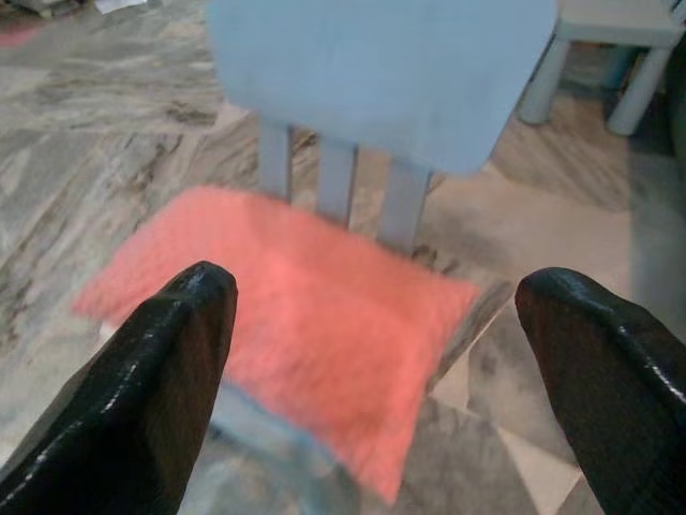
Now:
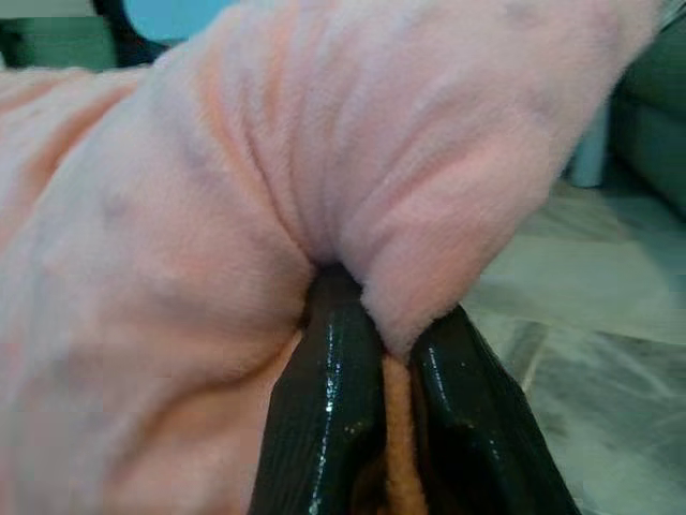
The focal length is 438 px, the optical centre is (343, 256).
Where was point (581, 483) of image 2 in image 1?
[488, 408]
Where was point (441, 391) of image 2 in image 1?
on the gripper
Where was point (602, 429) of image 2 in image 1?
[519, 376]
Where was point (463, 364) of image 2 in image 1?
on the gripper
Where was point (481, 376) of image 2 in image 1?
on the gripper
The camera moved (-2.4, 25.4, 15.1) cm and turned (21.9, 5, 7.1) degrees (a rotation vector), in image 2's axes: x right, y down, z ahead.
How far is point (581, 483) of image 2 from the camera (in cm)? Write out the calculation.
Match in image 1: (488, 408)
Lens distortion: small
With the camera's turn undone = (488, 408) rotated by (-21.9, -5, -7.1) degrees = (508, 604)
Parallax in y = 604 - 483 = 121 px
Pixels from centre = 604 - 256 = 348 px
Depth = (focal length · move down - pixels from centre · move ahead) / parallax = (438 · 25.4 - 348 · 15.1) / 121 = (11125.2 - 5254.8) / 121 = 5870.4 / 121 = 48.5 cm
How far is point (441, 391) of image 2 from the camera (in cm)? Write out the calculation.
Match in image 1: it moves with the camera, so can't triangulate
Estimated depth ≈ 6.1 cm
